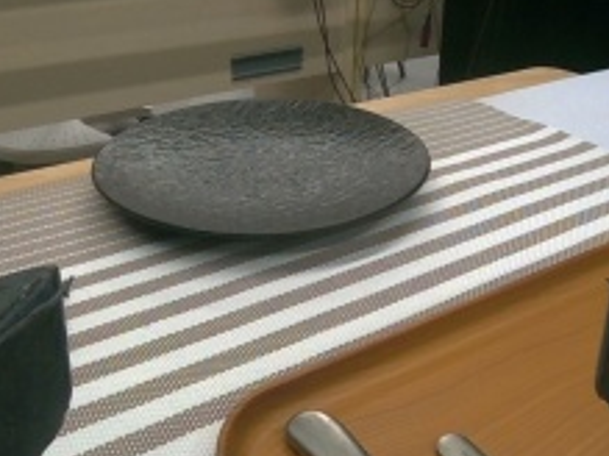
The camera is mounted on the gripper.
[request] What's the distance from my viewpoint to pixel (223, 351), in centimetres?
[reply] 24.9
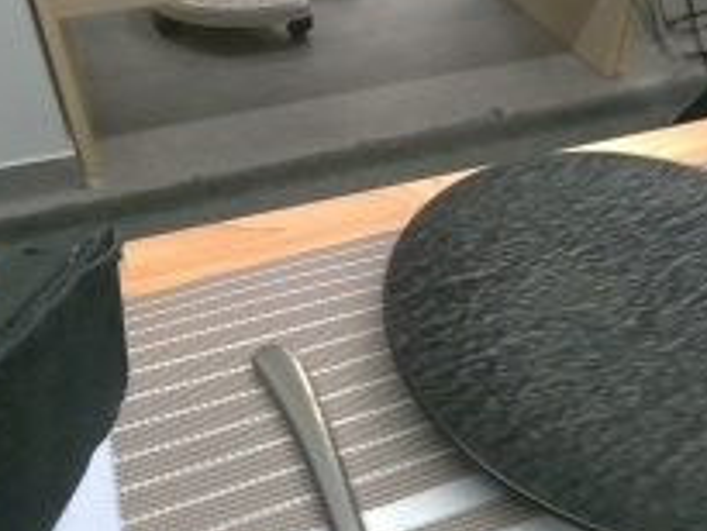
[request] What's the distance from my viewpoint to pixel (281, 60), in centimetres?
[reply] 174.3
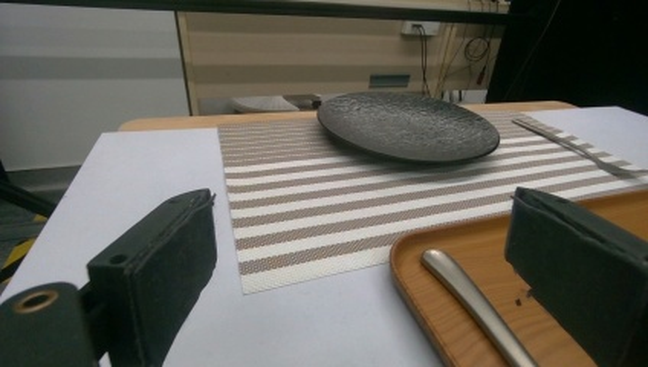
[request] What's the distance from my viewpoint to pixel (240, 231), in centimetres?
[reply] 23.5
